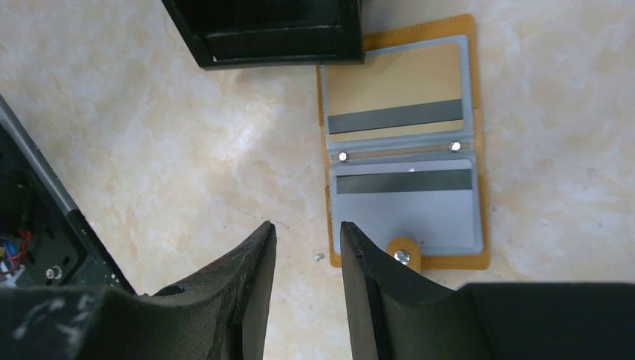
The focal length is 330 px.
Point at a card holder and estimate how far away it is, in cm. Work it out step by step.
Position in the image: (400, 101)
Edge pixels: (323, 152), (481, 141)
Size in pixels = √((481 - 323)² + (152 - 141)²) = 158 px
Physical size ≈ 10.3 cm
Distance from the camera = focal length × physical size / size in pixels = 330 × 10.3 / 158 = 21.5 cm
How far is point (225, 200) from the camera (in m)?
0.265
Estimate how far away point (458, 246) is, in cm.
19.9
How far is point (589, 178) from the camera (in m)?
0.185
